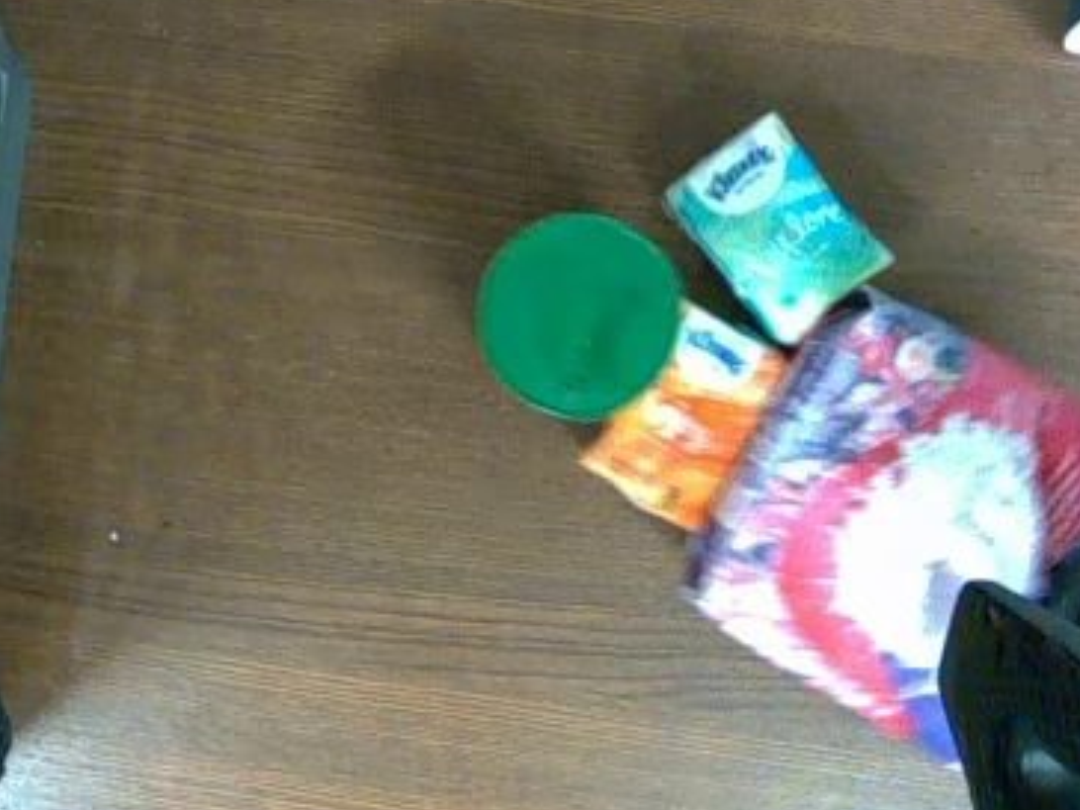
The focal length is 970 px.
Operator: how big is the teal packet at [799, 253] lengthwise
Robot: 7.1 centimeters.
Operator: what is distance of the green lid at [580, 295] to the camera
Robot: 31.0 centimeters.
Operator: How wide is the green lid at [580, 295], so I know how far to open the claw?
Robot: 6.4 centimeters.
Operator: Could you tell me whether the teal packet at [799, 253] would fit into a gap 2 centimeters wide? Yes or no?
Robot: No.
Operator: Where along the depth axis is the teal packet at [799, 253], counting from the camera?
Robot: 35.8 centimeters.
